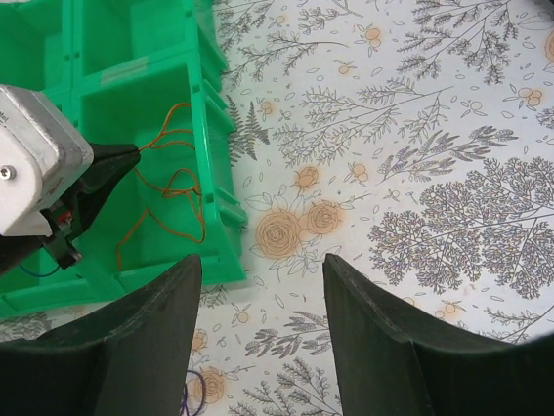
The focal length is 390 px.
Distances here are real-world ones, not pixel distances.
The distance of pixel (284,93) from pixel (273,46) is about 5.4 cm.
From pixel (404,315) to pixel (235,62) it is 35.2 cm.
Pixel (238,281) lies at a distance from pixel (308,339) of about 7.6 cm.
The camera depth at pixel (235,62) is 38.6 cm.
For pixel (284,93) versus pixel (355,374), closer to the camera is pixel (355,374).
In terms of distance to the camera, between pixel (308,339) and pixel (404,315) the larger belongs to pixel (308,339).
